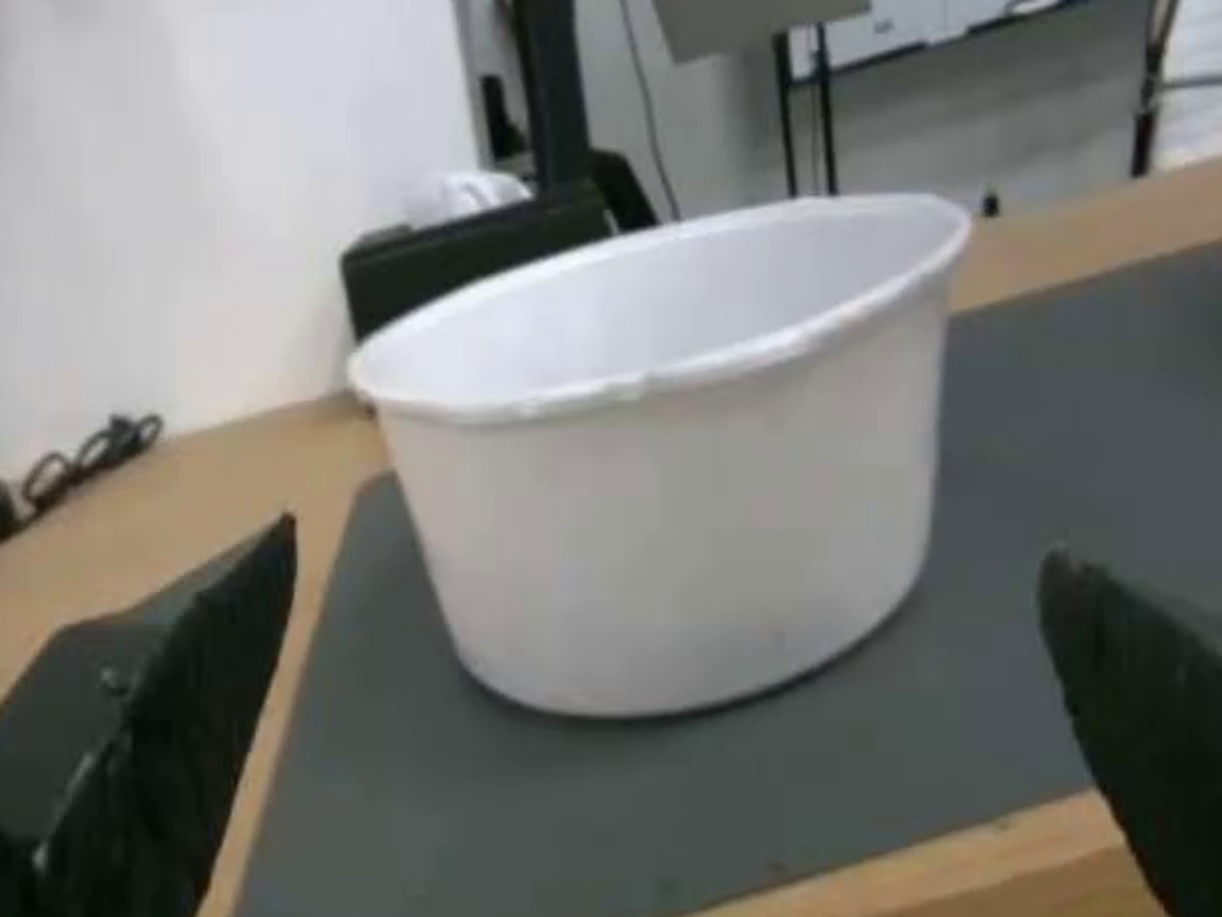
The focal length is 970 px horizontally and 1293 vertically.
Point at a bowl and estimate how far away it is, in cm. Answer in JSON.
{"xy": [680, 459], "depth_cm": 27.8}
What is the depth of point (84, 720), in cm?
8.7
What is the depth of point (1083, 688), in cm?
11.4
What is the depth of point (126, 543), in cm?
62.4
